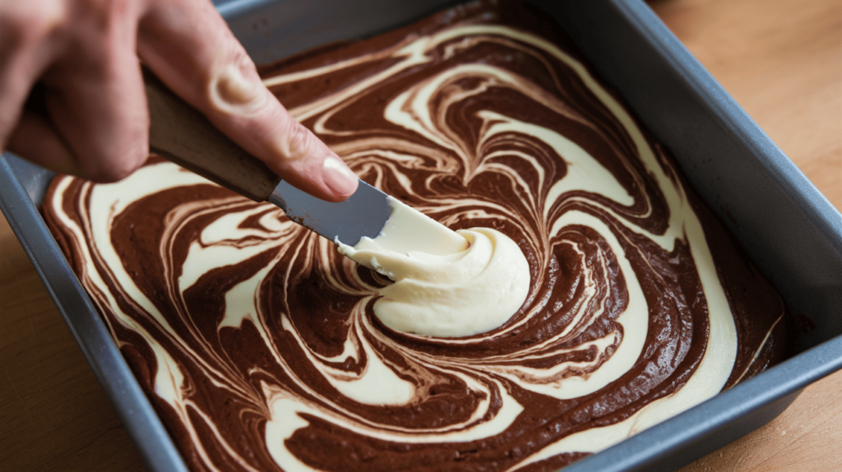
Query: point (x=500, y=59) further from lens than point (x=210, y=367)
Yes or no?
Result: Yes
Query: Which lies at a shorter distance from the camera: point (x=90, y=150) or the spatula located at (x=265, y=185)?
Result: point (x=90, y=150)
Query: How far is the wooden spatula handle located at (x=202, y=144) from me, looking through this camera (centimetres)?
Result: 29.5
Query: How far does point (x=191, y=16) lie from the point of view of this shot (centimetres)?
Result: 26.4
Query: What distance separates the wooden spatula handle located at (x=202, y=144) from point (x=500, y=59) (centimetres)?
Result: 21.3
Query: Quick check: how far is point (x=90, y=150) from point (x=191, y=16) (centimetres)?
Result: 4.9
